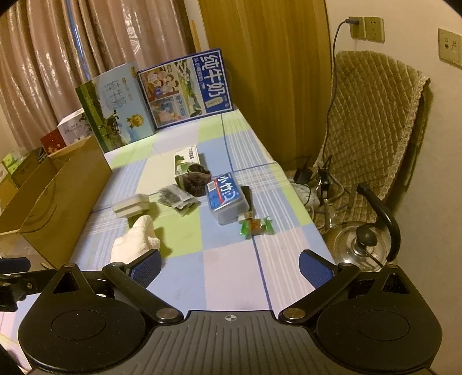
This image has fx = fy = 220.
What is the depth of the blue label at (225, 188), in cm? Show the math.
Physical size ≈ 5.0 cm
Endpoints: (207, 196), (236, 184)
Size in the image = √((236 − 207)² + (196 − 184)²) = 31 px
Distance = focal length × physical size / size in the image = 220 × 5.0 / 31 = 35.5 cm
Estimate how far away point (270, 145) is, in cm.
94.0
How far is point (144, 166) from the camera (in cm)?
53.7
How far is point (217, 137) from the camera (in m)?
0.570
